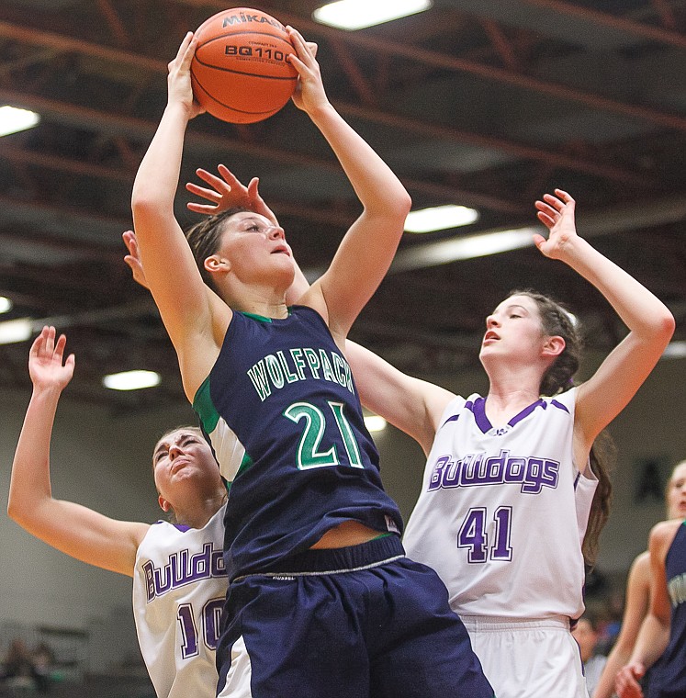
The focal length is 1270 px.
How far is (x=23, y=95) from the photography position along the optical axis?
36.3 ft

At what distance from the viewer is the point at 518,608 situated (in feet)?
11.8

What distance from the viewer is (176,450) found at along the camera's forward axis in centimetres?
412

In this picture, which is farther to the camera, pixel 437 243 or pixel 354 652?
pixel 437 243

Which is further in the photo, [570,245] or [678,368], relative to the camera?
[678,368]

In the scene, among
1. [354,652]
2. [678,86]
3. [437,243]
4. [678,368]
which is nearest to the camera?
[354,652]

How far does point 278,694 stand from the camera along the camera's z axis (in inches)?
117

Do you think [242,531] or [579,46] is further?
[579,46]

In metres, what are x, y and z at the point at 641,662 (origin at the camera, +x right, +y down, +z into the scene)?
(1.39, 1.46, 5.91)

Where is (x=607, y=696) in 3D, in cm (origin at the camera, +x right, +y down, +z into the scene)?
(128, 168, 616)

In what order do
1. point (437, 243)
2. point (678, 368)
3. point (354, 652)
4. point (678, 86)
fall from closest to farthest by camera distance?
point (354, 652) → point (678, 86) → point (437, 243) → point (678, 368)

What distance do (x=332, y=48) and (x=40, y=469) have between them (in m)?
7.91

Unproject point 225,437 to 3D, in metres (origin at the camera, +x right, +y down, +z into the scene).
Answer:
(-0.31, 0.23, 3.32)

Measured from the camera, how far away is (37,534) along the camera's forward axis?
414cm

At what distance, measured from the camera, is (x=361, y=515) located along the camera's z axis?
318 cm

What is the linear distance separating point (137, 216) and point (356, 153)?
67cm

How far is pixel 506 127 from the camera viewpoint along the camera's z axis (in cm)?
1222

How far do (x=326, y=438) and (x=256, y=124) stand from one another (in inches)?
361

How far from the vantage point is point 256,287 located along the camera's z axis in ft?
11.8

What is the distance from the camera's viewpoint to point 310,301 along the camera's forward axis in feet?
12.1

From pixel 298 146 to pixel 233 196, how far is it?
858cm

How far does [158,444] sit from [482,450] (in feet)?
3.77

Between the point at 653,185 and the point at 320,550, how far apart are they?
1083cm
